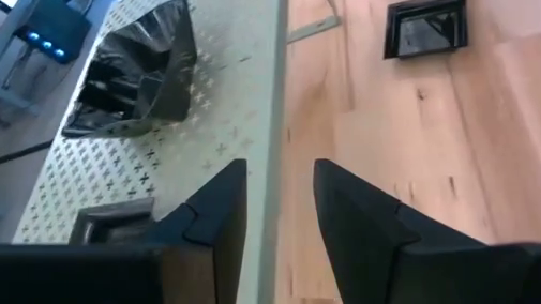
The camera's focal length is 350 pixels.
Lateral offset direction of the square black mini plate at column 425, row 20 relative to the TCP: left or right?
right
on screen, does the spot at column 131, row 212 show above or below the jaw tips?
below
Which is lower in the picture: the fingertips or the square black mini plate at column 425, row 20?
the fingertips
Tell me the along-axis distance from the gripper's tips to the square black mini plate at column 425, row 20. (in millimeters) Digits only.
207
